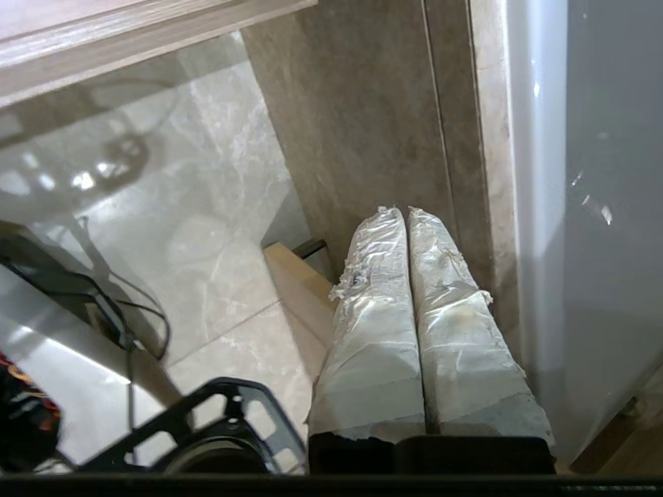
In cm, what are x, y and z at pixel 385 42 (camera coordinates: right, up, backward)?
(6.0, 22.4, -47.4)

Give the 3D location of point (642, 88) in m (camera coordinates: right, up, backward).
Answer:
(0.374, 0.193, -0.496)

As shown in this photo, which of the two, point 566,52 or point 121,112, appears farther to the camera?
point 121,112

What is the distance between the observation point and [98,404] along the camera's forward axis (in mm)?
654

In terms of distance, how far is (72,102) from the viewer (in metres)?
0.723

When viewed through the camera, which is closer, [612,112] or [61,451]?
[612,112]

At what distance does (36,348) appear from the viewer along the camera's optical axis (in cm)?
59.2

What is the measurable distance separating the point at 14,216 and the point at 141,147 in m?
0.223

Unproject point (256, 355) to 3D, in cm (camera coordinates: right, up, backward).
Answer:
(-17.3, -25.0, -105.2)

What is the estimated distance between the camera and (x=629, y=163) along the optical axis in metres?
0.536

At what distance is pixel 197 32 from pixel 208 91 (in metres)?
0.456

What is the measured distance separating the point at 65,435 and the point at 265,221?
1.649 feet

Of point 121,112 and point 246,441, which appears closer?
point 246,441

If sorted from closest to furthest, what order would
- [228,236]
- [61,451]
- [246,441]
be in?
1. [246,441]
2. [61,451]
3. [228,236]

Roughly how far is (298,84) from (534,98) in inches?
16.26

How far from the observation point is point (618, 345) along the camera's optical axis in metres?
0.726

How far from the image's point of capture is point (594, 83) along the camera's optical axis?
1.442ft

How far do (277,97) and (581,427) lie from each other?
0.826m

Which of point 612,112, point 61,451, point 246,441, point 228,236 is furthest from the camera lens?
point 228,236

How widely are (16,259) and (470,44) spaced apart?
0.605 m

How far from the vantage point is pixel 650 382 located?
879 mm

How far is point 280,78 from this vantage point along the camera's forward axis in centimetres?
76.0

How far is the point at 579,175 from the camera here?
0.481 m
